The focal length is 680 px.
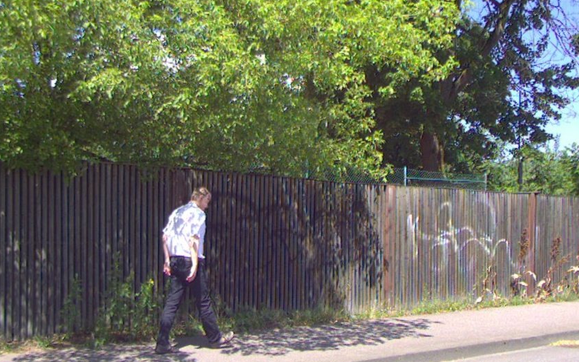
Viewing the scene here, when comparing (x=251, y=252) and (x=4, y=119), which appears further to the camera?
(x=251, y=252)

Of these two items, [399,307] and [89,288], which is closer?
[89,288]

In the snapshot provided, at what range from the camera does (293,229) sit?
1014cm

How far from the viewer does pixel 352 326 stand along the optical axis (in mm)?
9145

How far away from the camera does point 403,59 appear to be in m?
7.27

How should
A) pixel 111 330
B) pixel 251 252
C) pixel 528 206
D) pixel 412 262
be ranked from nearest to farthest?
1. pixel 111 330
2. pixel 251 252
3. pixel 412 262
4. pixel 528 206

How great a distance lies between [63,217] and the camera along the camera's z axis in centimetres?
798

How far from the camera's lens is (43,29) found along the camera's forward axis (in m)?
5.19

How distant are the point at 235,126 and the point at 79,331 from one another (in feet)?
9.66

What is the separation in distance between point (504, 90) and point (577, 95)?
194 inches

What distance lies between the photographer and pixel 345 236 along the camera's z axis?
10830 millimetres

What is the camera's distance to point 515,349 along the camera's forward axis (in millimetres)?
8572

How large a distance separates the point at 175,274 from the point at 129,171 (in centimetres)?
173

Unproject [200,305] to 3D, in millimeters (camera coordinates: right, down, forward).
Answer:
(-997, 1324, 7432)

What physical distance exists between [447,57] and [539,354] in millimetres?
3690

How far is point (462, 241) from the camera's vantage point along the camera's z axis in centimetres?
1259

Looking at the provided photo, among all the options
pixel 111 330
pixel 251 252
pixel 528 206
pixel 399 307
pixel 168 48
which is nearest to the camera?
pixel 168 48

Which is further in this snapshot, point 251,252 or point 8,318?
point 251,252

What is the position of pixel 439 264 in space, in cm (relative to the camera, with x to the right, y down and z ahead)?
(265, 144, 1218)

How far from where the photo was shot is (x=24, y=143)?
751cm

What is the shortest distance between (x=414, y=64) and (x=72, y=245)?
4446 mm

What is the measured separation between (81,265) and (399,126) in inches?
684

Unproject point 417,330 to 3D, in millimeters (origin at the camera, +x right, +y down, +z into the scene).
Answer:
(1682, 1895, 8978)
